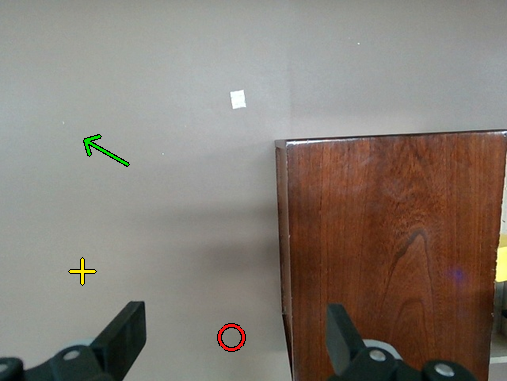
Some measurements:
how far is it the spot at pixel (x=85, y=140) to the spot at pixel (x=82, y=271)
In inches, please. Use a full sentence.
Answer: The distance from the spot at pixel (x=85, y=140) to the spot at pixel (x=82, y=271) is 9.8 inches.
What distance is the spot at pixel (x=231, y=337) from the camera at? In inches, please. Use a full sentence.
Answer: From the viewpoint of this photo, the spot at pixel (x=231, y=337) is 24.1 inches away.
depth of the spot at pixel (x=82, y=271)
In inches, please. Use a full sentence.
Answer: The spot at pixel (x=82, y=271) has a depth from the camera of 23.1 inches.
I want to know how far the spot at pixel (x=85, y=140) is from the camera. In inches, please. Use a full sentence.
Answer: In camera coordinates, the spot at pixel (x=85, y=140) has a depth of 21.5 inches.
